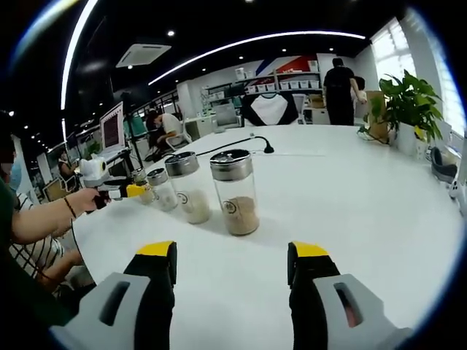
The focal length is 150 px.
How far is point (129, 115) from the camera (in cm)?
146.4
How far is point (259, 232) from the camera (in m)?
0.223
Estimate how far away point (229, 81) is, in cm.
488.8
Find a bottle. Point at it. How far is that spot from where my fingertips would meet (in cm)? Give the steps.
Where the fingertips would meet: at (244, 237), depth ≈ 12.8 cm
Bottle: at (230, 165), depth ≈ 17.5 cm
Ahead = object depth - fingertip depth = 17.5 - 12.8 = 4.7 cm
Right of the fingertips ≈ -1.2 cm
Down from the fingertips ≈ -6.6 cm
Straight-line distance = √(ahead² + right² + down²) = √(4.7² + (-1.2)² + (-6.6)²) = 8.2 cm
